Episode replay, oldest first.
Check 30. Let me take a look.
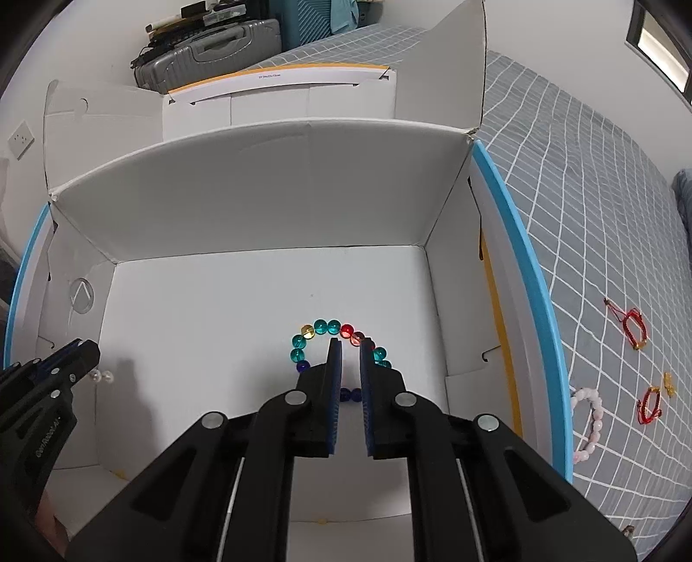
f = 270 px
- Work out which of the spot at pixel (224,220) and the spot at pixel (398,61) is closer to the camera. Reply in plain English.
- Looks like the spot at pixel (224,220).
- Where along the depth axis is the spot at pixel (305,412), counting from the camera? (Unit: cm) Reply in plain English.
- 7.5 cm, roughly.
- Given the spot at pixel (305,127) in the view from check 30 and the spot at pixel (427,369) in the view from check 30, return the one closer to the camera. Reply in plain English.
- It looks like the spot at pixel (305,127) in the view from check 30 is nearer.
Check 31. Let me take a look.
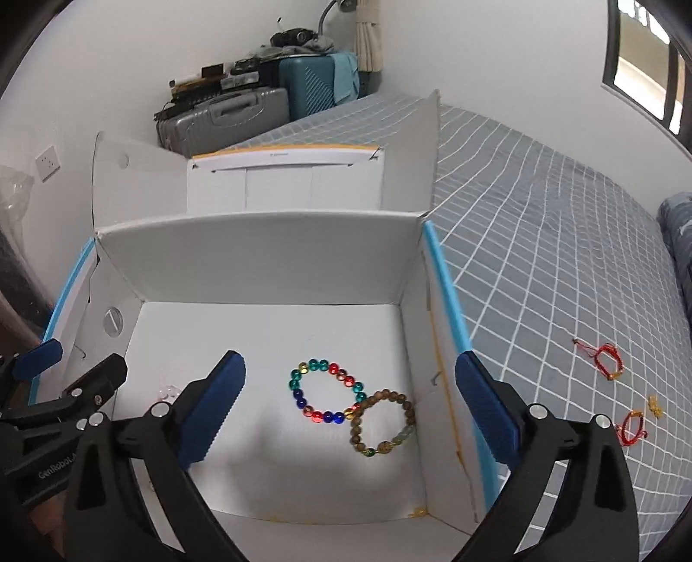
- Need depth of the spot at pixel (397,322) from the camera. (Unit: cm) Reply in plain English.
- Roughly 27.8 cm.
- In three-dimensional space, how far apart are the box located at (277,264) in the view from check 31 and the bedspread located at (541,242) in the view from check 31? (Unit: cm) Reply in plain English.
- Around 47.9 cm.
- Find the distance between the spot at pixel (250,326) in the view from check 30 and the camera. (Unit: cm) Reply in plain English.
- I'd say 19.2 cm.
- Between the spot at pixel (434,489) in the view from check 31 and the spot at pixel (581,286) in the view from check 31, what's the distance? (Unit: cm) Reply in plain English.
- The distance is about 42.6 cm.
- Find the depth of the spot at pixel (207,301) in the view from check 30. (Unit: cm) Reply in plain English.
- Roughly 19.8 cm from the viewpoint.
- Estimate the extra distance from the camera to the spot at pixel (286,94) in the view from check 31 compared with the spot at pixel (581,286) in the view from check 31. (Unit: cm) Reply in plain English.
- Depth difference is 41.2 cm.
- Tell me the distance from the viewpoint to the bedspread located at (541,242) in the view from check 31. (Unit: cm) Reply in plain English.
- Approximately 42.4 cm.
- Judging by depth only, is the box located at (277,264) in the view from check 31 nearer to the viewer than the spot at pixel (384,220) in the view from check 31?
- no
